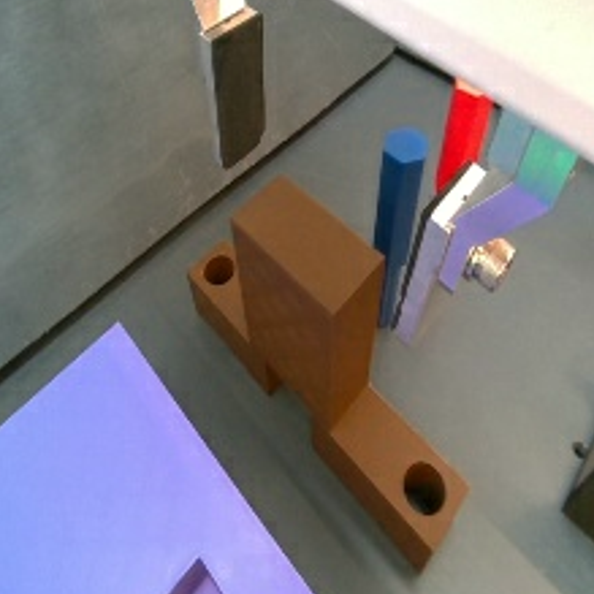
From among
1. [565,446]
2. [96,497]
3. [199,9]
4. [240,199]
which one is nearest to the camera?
[199,9]

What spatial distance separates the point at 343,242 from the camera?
0.172 metres

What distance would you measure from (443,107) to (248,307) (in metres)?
0.282

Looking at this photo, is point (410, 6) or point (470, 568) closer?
point (410, 6)

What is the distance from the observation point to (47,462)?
0.177m

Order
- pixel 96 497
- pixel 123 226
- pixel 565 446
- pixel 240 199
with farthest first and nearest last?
pixel 240 199 > pixel 123 226 > pixel 565 446 > pixel 96 497

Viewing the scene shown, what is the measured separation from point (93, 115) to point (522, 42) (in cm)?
29.0

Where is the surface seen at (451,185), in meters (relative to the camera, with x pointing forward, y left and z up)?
(0.113, -0.041, 0.022)

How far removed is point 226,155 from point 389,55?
1.068 ft

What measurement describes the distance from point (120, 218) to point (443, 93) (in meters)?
0.306

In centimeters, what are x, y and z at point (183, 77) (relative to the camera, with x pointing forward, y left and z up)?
(32.0, 8.6, 12.4)

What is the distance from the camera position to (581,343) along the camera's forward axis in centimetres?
26.4

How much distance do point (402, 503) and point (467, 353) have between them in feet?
0.338

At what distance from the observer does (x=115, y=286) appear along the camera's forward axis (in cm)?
30.0

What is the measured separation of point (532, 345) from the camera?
0.866 feet

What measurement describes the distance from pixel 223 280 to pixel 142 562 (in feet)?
0.498

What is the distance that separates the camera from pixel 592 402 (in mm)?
244

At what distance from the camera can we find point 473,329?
27.2cm

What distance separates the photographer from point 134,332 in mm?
279

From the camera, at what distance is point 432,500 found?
0.211 meters

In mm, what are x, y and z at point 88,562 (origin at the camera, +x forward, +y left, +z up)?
(157, 79, -76)

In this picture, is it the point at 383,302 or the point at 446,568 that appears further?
the point at 383,302

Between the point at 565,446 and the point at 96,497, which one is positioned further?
the point at 565,446
